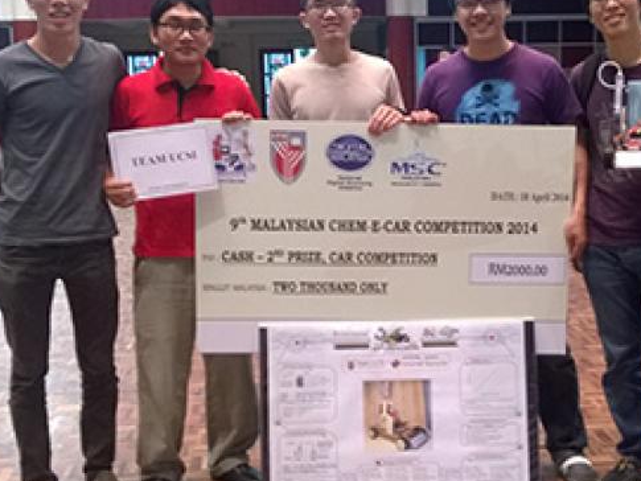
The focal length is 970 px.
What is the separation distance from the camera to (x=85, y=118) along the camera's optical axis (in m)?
3.41

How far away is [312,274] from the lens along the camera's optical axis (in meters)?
3.39

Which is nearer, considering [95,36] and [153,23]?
[153,23]

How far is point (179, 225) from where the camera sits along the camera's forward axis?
3561 mm

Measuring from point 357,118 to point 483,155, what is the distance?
0.55 meters

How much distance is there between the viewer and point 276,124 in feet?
10.9

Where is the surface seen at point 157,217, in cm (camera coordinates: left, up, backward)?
(59, 8, -357)

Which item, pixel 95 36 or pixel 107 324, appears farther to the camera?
pixel 95 36

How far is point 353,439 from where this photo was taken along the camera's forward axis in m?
3.42

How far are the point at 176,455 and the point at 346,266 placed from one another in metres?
1.05

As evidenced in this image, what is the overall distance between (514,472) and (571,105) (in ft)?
4.39

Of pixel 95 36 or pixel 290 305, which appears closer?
pixel 290 305

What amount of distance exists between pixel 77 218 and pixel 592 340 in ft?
11.7

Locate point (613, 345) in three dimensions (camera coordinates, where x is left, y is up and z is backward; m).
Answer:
(-1.09, -0.39, -3.53)

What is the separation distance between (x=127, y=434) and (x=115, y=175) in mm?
1637

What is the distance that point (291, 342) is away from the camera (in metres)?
3.41

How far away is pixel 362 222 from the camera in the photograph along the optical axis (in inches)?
132

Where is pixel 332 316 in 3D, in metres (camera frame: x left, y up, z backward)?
(-0.04, -0.27, -3.41)

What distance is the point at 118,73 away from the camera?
3541mm

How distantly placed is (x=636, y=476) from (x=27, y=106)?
259cm

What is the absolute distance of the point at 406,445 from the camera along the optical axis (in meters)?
3.42
